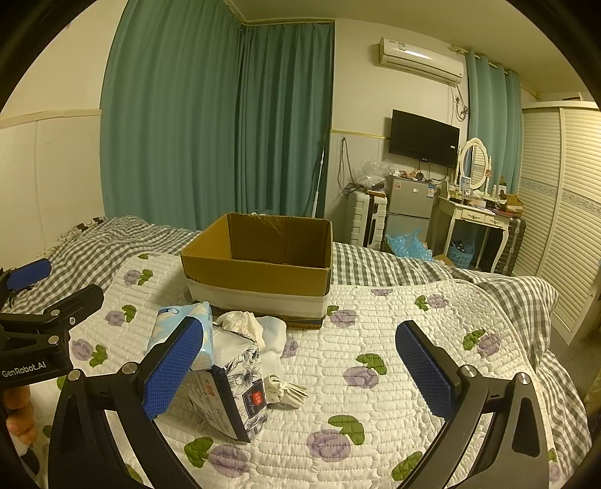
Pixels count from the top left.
Pick the nearer of the floral tissue box and the spot at pixel (185, 122).

the floral tissue box

Point to the small fridge.

(408, 203)

Which of the white glove and the spot at pixel (382, 268) is the camera farther from?

the spot at pixel (382, 268)

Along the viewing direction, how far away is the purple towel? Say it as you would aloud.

can't see any purple towel

Where in the image can you see the blue tissue pack?

(204, 315)

Length of the straight line joining the spot at pixel (407, 144) and the spot at pixel (134, 233)? Say it as you would aloud.

two hundred twelve centimetres

